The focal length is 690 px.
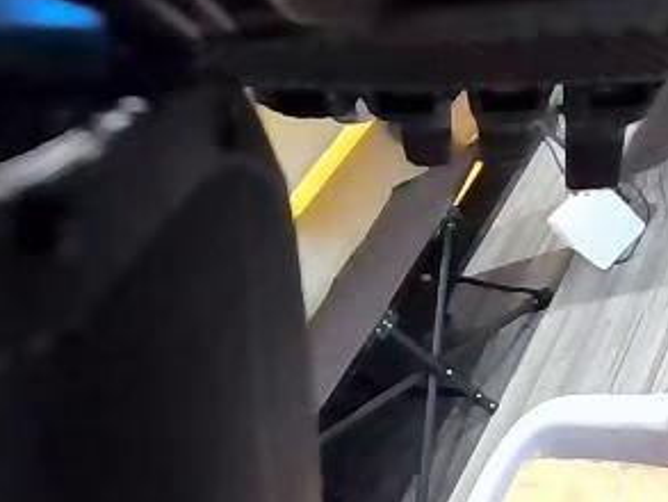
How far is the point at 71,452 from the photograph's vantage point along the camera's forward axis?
0.171ft

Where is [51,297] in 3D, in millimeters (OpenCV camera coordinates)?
(-20, 3, 51)

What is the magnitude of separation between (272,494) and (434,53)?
0.044 metres

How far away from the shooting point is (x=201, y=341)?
0.059m

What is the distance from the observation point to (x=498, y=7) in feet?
0.178

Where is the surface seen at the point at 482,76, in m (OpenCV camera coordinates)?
(0.015, -0.018, 0.068)

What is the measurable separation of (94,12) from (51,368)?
1.07 inches

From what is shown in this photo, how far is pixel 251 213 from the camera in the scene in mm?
65

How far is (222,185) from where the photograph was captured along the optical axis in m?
0.062

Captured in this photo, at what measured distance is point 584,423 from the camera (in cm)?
28.9

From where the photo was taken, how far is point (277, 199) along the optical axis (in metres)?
0.069

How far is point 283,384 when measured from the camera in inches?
2.70

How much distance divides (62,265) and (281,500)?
0.105 feet

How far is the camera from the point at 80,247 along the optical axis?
0.169ft

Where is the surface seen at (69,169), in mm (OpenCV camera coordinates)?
(-19, -6, 51)
